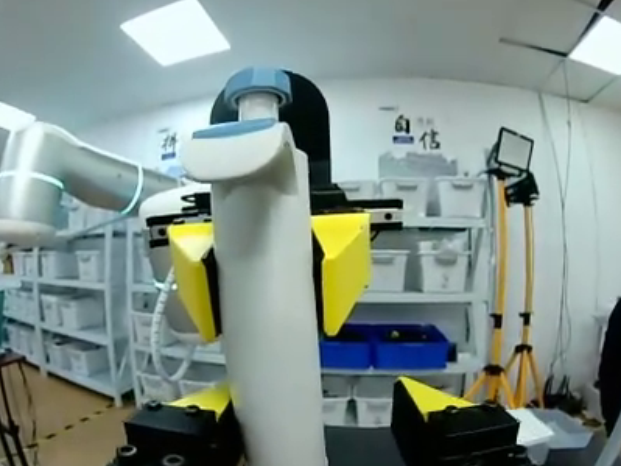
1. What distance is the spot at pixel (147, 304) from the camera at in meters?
2.51
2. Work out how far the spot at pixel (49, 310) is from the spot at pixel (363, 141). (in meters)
3.13
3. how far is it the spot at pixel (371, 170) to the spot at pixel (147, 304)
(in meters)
2.12
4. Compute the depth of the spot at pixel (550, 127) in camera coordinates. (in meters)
2.14
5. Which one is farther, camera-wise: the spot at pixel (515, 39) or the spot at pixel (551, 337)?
spot at pixel (551, 337)
